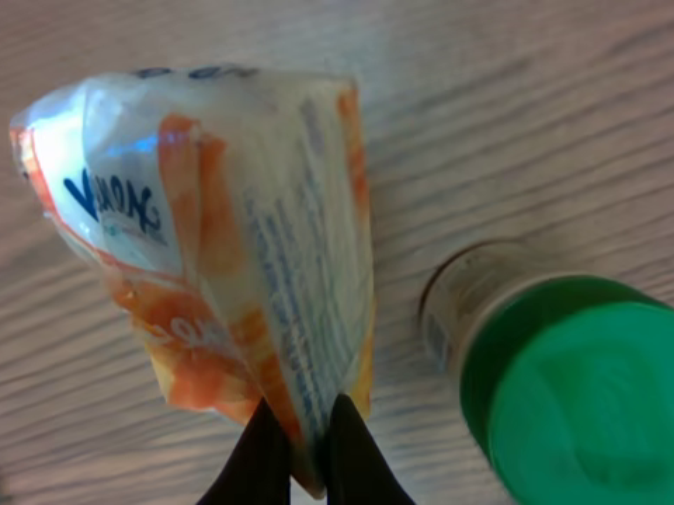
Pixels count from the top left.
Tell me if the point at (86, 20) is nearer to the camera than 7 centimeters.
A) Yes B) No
B) No

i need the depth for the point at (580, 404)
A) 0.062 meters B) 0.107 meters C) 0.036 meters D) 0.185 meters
B) 0.107 meters

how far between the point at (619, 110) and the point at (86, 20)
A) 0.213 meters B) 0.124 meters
A) 0.213 meters

